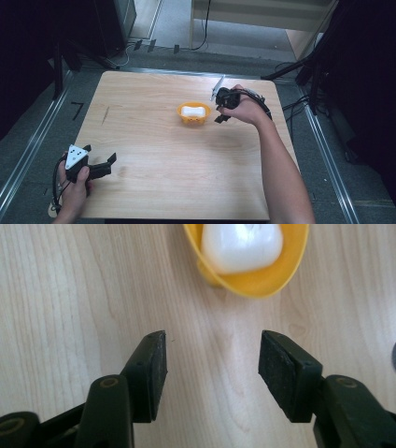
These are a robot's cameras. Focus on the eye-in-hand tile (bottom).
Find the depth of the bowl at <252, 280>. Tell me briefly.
The camera sees the bowl at <252, 280> at a depth of 129 mm.

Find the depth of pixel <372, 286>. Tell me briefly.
The camera sees pixel <372, 286> at a depth of 175 mm.

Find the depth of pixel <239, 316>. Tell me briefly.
The camera sees pixel <239, 316> at a depth of 173 mm.

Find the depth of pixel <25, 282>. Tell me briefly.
The camera sees pixel <25, 282> at a depth of 168 mm.

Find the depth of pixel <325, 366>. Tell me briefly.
The camera sees pixel <325, 366> at a depth of 176 mm.

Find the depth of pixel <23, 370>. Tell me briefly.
The camera sees pixel <23, 370> at a depth of 170 mm.

